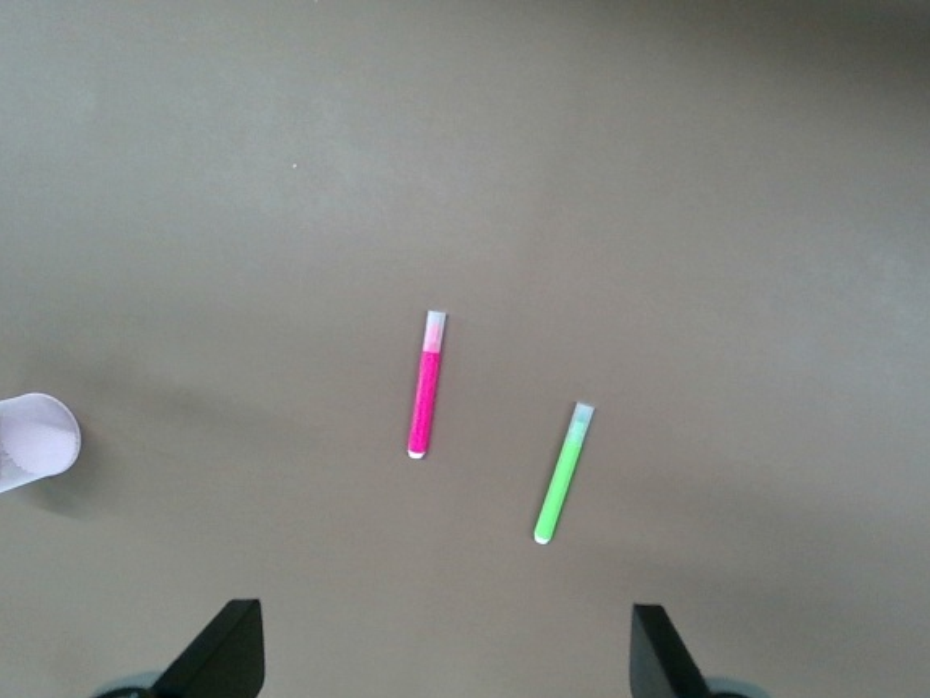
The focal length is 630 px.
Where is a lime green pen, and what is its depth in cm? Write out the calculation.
Pixel: (561, 475)
Edge pixels: (540, 543), (586, 405)
Apparent size = √((586 - 540)² + (543 - 405)²) = 145 px
True size ≈ 13.2 cm
Distance from the camera = focal length · true size / apparent size = 630 · 13.2 / 145 = 57.4 cm
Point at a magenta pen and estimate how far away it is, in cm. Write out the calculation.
Pixel: (426, 407)
Edge pixels: (416, 459), (437, 311)
Apparent size = √((437 - 416)² + (459 - 311)²) = 149 px
True size ≈ 13.4 cm
Distance from the camera = focal length · true size / apparent size = 630 · 13.4 / 149 = 56.7 cm
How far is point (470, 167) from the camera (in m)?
0.531
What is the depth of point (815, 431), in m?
0.536
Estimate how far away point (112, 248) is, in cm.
57.2
